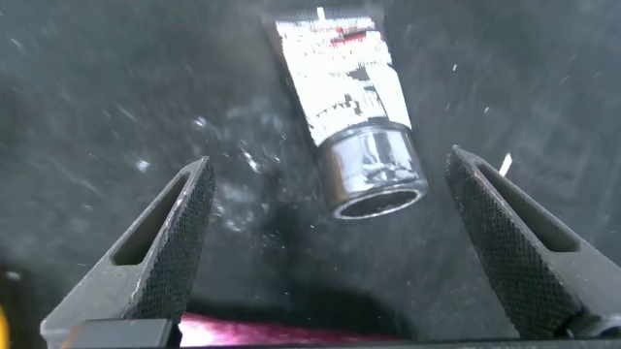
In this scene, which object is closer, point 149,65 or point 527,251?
point 527,251

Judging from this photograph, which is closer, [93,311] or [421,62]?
[93,311]

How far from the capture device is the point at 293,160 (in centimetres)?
17.4

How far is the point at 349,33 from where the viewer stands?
7.06 inches

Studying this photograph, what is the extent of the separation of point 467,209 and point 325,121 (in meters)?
0.069

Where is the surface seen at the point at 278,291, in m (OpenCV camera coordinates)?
(-0.013, 0.059, 0.157)

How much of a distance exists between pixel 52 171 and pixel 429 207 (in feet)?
0.659

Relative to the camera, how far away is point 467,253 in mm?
172

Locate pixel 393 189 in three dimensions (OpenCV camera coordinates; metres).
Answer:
(0.037, 0.007, 0.130)

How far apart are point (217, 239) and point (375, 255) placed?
8.3 centimetres

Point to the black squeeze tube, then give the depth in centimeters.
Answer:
(343, 82), 15.1 centimeters

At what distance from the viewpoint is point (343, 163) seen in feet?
0.444

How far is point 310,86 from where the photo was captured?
0.506 ft

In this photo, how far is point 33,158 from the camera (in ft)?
0.524

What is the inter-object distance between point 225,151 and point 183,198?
0.264 feet

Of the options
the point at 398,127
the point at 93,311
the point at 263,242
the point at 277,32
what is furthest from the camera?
the point at 277,32

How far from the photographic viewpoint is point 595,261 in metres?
0.072

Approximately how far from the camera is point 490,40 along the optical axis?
20.6 centimetres
